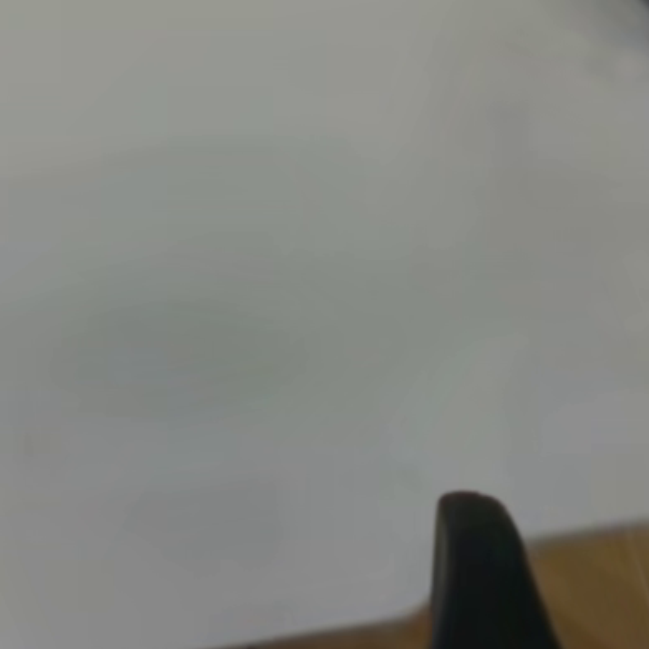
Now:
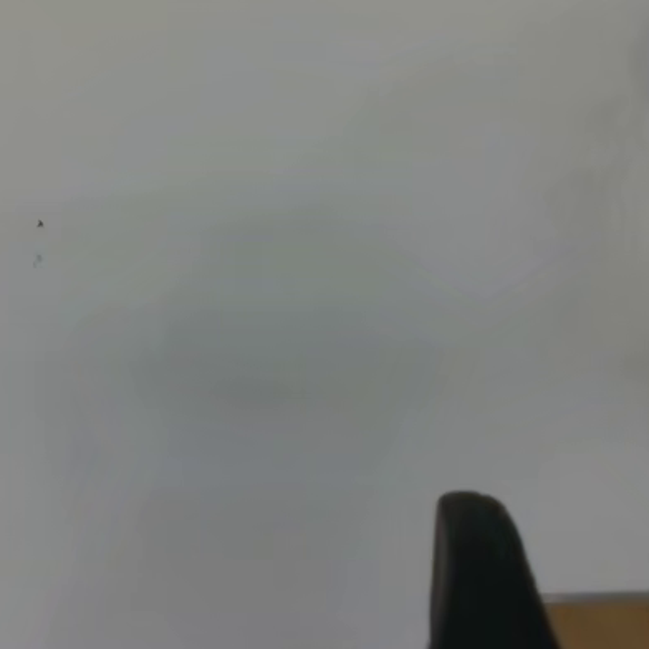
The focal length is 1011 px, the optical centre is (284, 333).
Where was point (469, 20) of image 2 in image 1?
out of view
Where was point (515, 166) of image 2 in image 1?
[430, 102]
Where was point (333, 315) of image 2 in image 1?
[265, 279]
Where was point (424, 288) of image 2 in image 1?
[354, 240]
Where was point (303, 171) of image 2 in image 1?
[216, 133]
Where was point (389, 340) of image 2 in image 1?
[325, 297]
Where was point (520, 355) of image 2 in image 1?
[457, 295]
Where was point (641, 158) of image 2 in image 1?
[554, 78]
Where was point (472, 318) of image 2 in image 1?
[405, 264]
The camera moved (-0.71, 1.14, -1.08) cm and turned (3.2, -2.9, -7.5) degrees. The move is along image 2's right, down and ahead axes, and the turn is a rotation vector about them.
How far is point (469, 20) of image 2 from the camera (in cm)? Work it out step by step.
Same point in image 1: out of view, so can't triangulate
Depth by eye ≈ 61.6 cm
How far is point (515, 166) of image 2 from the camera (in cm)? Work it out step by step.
Same point in image 1: (430, 102)
Lens distortion: small
Corrected for the turn = (430, 102) rotated by (-3.2, 2.9, 7.5) degrees = (506, 183)
Parallax in y = 183 - 166 = 17 px
Pixels from centre = 183 - 333 = -150 px
Depth = (focal length * move down - pixels from centre * move ahead) / parallax = (1011 * 1.14 - (-150) * (-1.08)) / 17 = (1152.54 - 162) / 17 = 990.54 / 17 = 58.3 cm
